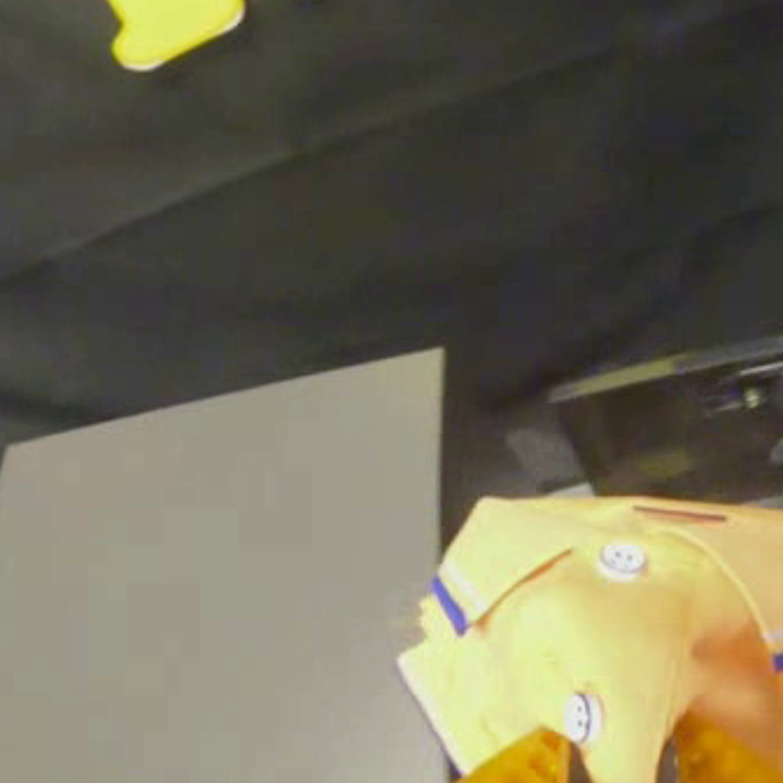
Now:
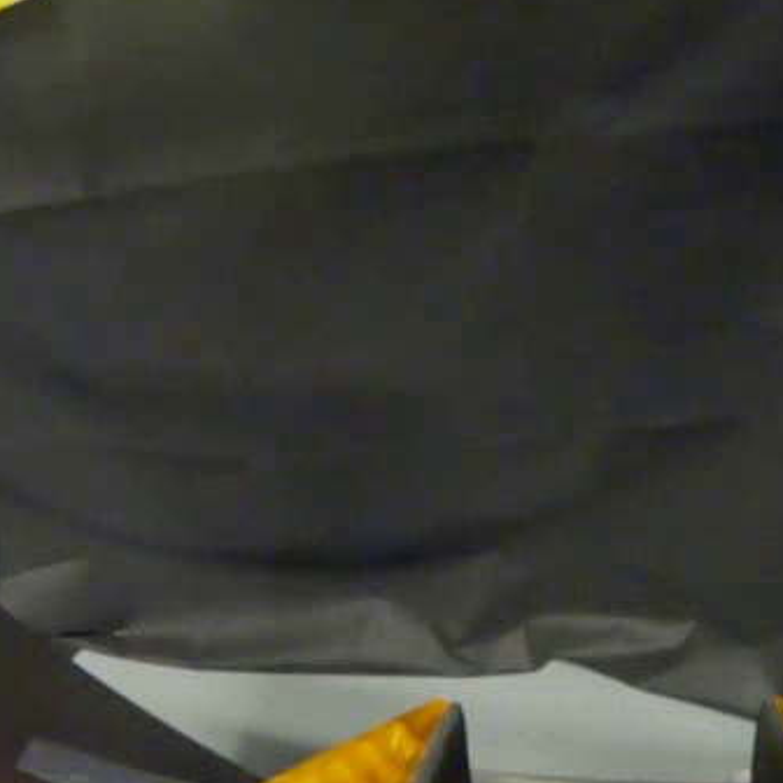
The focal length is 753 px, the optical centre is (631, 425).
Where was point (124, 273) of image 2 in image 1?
[325, 203]
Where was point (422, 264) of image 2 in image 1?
[554, 141]
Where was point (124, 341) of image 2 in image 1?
[326, 254]
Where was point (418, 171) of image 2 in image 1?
[542, 82]
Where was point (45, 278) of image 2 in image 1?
[250, 226]
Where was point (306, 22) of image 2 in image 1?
[447, 5]
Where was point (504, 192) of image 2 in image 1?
[602, 83]
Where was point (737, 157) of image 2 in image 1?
[746, 31]
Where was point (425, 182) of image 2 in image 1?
[548, 89]
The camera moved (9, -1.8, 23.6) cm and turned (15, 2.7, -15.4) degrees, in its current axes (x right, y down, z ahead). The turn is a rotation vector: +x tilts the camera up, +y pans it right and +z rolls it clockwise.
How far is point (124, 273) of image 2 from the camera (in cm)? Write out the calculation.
In image 1: (325, 203)
Lens distortion: too large to triangulate
Estimated depth: about 42.3 cm
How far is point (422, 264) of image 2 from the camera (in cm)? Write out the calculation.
In image 1: (554, 141)
Lens distortion: too large to triangulate
Estimated depth: about 45.7 cm
